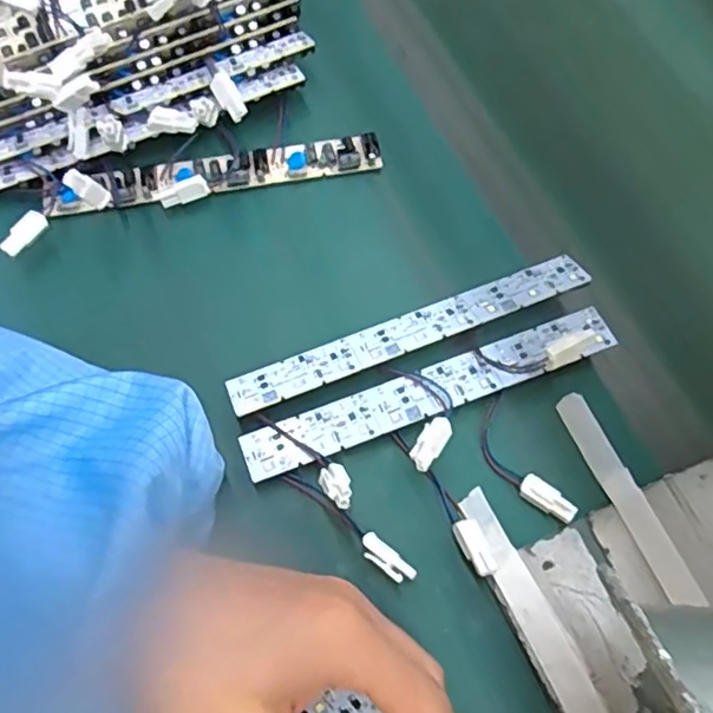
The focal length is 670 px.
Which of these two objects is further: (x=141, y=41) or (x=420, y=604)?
(x=141, y=41)

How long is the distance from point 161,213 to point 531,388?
22.4cm

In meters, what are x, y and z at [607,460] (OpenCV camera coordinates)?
(0.122, 0.051, 0.326)

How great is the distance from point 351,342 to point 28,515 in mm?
163

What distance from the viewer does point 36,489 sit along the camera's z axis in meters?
0.25

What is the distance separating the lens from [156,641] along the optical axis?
22.3 centimetres

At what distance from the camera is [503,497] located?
31.8 centimetres

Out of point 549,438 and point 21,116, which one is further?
point 21,116

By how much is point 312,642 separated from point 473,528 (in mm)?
102

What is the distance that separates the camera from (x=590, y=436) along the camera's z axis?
0.33 m

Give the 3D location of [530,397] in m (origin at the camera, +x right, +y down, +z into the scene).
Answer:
(0.087, 0.020, 0.339)

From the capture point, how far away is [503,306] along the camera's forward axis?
0.34 m

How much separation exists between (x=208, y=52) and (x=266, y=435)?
0.24 m

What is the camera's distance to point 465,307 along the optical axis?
34.6 cm

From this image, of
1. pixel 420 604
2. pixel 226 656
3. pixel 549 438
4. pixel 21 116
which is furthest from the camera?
pixel 21 116

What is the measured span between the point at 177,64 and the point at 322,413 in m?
0.23

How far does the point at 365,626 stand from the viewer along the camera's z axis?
0.24 metres

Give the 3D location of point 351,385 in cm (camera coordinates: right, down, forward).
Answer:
(-0.3, 1.4, 32.9)

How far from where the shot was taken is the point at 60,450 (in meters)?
0.26

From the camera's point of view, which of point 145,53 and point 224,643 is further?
point 145,53

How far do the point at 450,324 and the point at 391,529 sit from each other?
0.346 feet

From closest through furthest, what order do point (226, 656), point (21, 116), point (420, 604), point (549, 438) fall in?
point (226, 656), point (420, 604), point (549, 438), point (21, 116)

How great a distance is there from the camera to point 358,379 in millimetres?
330
